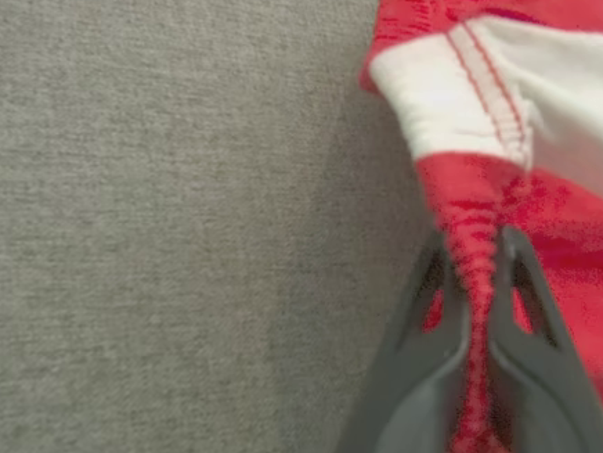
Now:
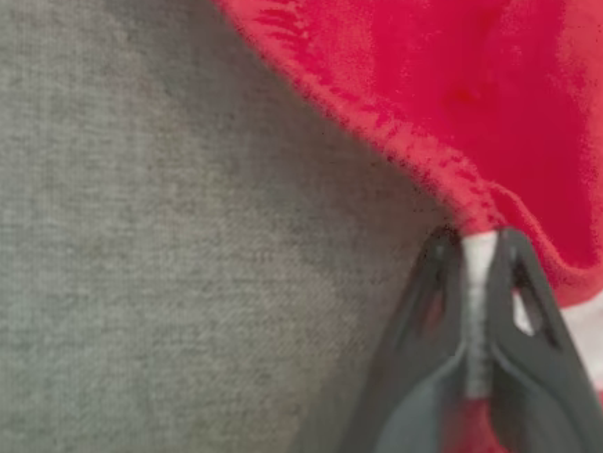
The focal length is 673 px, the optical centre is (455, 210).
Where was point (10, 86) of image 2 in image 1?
out of view
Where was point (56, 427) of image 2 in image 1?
out of view
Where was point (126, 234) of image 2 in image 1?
out of view
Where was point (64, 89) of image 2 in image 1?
out of view
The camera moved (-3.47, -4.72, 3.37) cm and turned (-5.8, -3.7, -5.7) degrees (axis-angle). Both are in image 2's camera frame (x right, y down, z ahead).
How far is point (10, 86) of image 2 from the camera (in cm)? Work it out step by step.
In image 1: out of view, so can't triangulate
Estimated depth ~ 10.4 cm
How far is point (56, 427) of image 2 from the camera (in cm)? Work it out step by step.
In image 1: out of view, so can't triangulate
Estimated depth ~ 9.3 cm
